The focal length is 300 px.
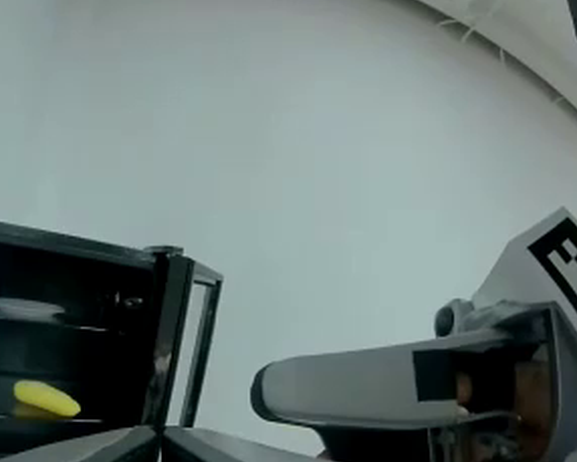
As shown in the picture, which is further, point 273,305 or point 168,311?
point 273,305

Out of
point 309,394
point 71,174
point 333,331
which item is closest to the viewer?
point 309,394

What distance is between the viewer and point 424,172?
5.142ft

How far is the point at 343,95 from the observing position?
4.832 feet

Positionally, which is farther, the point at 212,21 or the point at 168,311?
the point at 212,21

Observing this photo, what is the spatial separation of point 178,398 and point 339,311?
770mm

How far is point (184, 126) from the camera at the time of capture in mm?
1184

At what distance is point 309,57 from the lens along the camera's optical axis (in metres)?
1.450

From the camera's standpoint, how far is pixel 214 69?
1272 millimetres

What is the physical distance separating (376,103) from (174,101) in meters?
0.941

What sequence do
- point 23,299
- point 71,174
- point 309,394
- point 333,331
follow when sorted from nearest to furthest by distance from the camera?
point 309,394, point 23,299, point 71,174, point 333,331

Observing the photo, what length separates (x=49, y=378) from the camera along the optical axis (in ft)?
1.796

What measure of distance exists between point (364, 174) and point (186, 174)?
77.1 centimetres

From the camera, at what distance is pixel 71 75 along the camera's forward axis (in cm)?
103.7

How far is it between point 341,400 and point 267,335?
113.7 centimetres

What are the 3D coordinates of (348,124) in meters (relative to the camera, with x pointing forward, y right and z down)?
(1.451, 0.281, -0.476)

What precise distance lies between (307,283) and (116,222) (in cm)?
80.2

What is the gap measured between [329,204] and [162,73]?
898 mm

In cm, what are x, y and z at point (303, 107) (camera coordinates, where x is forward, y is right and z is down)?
(138.5, 8.6, -53.7)

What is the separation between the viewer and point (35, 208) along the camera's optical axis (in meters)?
0.906

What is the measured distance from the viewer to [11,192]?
2.817 feet

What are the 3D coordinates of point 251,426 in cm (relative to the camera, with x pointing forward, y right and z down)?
(112.1, -9.9, 79.8)

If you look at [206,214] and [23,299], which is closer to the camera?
[23,299]
